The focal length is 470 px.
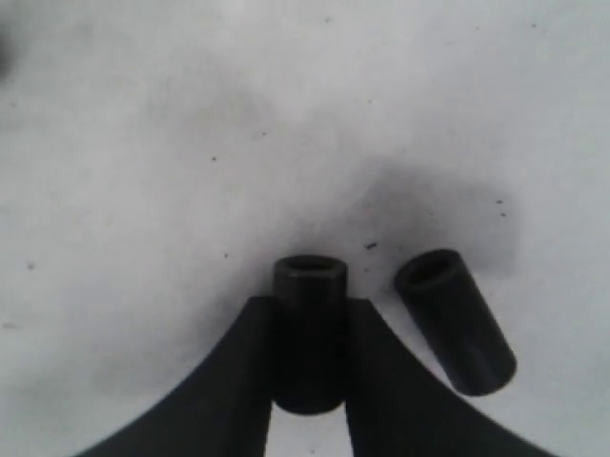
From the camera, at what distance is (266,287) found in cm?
11.5

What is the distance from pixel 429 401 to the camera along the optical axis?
7.4 centimetres

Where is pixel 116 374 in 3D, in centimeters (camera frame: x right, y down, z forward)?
(-4.5, 4.0, 11.3)

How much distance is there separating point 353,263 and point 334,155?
0.091ft

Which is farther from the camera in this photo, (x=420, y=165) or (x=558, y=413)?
(x=558, y=413)

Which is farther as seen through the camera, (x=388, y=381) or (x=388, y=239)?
(x=388, y=239)

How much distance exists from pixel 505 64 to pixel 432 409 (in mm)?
83

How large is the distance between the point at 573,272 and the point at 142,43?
124mm

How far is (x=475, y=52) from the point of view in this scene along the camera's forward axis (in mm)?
112

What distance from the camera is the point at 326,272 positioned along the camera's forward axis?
10.2cm

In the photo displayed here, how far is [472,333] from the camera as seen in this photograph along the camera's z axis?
0.353 feet

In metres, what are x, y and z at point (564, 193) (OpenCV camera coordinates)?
(0.068, -0.004, 0.124)

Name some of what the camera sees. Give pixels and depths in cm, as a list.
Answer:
- white sheet [144, 143]: 10.4 cm
- black sleeve [310, 284]: 10.0 cm

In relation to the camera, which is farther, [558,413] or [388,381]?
[558,413]

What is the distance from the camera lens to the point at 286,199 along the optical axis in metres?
0.112

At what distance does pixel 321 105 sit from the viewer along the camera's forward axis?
0.109 m

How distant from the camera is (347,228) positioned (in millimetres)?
116

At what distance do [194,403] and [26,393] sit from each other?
0.062 m
